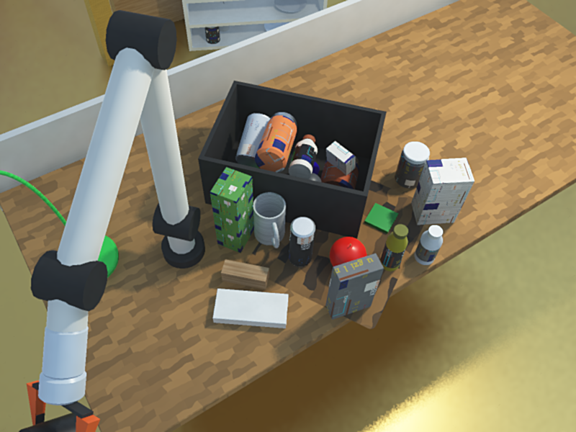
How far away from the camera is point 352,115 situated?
1368 mm

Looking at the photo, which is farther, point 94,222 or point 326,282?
point 326,282

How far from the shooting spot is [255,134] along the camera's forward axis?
1.34 metres

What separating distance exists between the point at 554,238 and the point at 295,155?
60.96 inches

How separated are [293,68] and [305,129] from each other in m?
0.32

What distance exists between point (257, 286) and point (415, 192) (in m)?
0.45

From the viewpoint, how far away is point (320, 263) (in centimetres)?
130.1

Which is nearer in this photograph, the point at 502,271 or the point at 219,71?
the point at 219,71

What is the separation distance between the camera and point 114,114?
2.669 feet

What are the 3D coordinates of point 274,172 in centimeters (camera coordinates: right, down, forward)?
(-2.9, -9.5, 123.0)

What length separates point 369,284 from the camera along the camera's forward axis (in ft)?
3.73

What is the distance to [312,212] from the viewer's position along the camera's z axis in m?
1.30

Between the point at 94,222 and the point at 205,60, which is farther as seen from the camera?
the point at 205,60

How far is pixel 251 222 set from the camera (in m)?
1.30

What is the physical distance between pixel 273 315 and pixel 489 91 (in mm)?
944

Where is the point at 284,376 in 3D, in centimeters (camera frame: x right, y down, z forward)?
(-1.1, 56.6, 199.7)

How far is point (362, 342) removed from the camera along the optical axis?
2076mm
